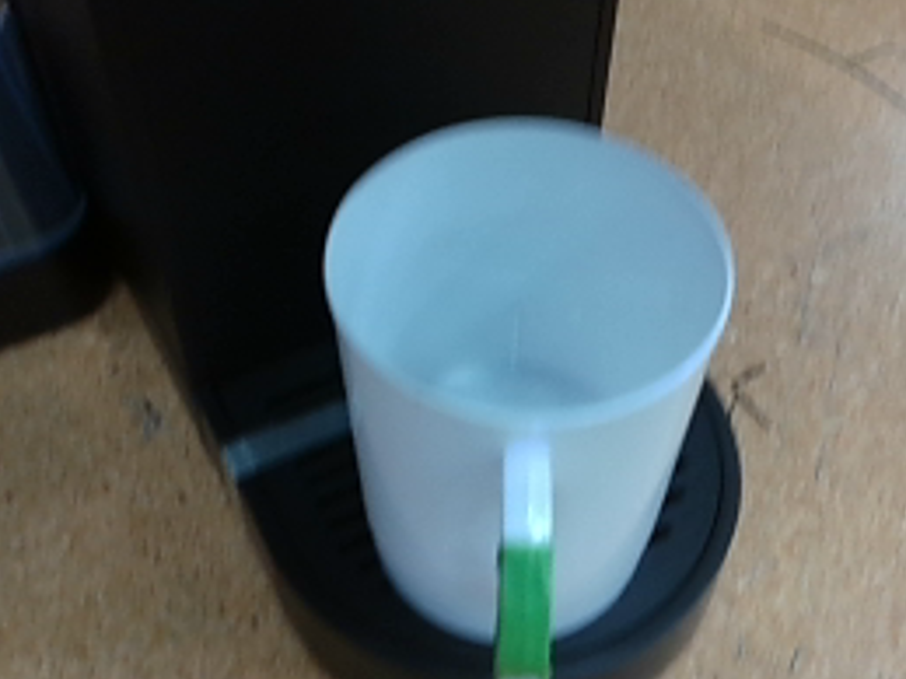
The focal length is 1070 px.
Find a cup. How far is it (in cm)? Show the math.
Location: (529, 278)
Endpoints: (412, 602), (580, 127)
Apparent size = sqrt((580 - 412)^2 + (602 - 127)^2) = 504 px
True size: about 10.6 cm
Depth = focal length * true size / apparent size = 1070 * 10.6 / 504 = 22.5 cm
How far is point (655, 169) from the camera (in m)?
0.208
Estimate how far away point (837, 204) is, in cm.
37.0
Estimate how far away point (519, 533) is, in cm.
16.2
